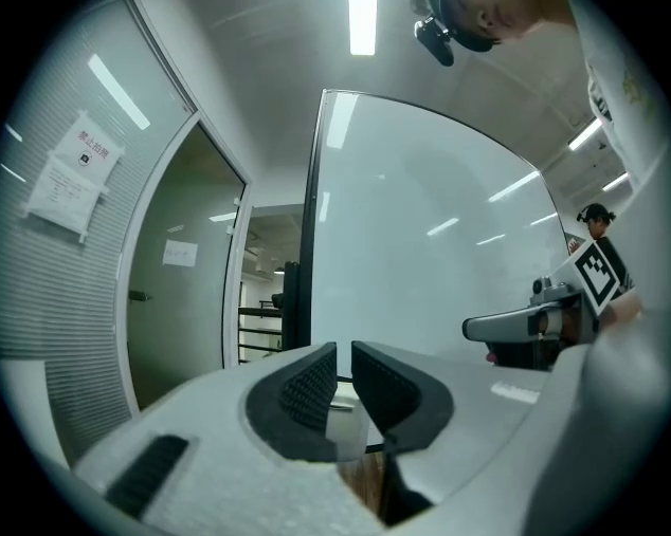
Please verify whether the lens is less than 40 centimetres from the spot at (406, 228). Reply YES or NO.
YES

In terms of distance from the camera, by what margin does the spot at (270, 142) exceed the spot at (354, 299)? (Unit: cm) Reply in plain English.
The additional distance from the camera to the spot at (270, 142), beyond the spot at (354, 299), is 138.4 centimetres.

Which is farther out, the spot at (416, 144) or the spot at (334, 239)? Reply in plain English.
For the spot at (416, 144) versus the spot at (334, 239), the deeper object is the spot at (416, 144).

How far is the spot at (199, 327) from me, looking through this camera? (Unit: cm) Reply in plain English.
In camera coordinates, the spot at (199, 327) has a depth of 106.0 centimetres.

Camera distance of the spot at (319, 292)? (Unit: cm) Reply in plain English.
From the lens, the spot at (319, 292) is about 22.8 centimetres away.

